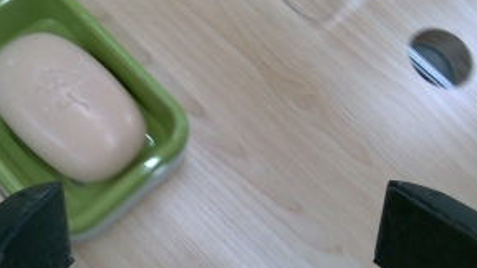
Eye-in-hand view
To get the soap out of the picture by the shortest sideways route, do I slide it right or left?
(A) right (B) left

B

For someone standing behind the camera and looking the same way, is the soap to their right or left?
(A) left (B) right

A

